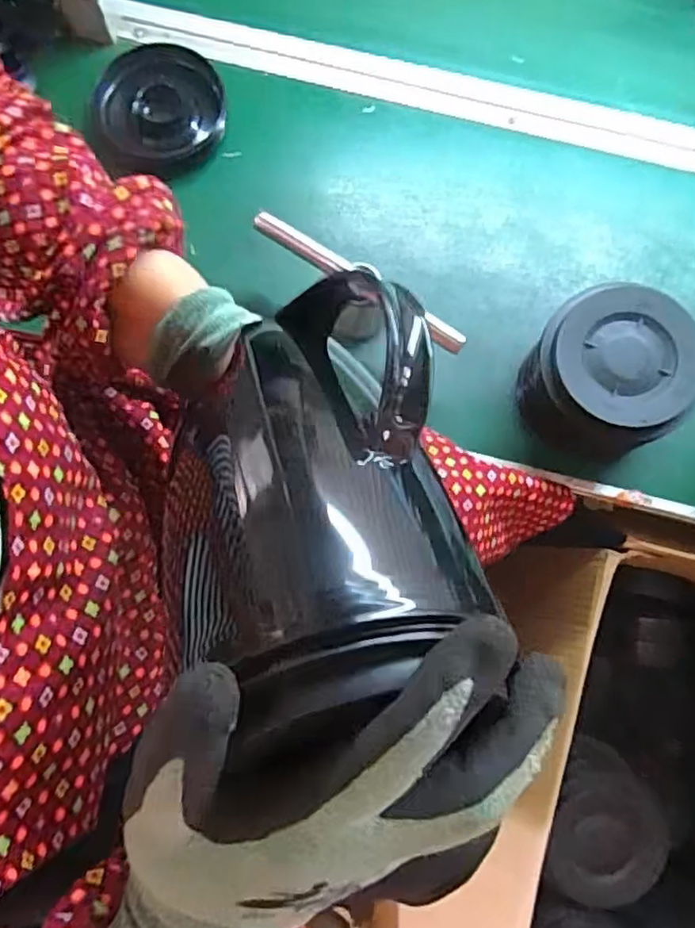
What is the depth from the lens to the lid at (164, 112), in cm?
60.3
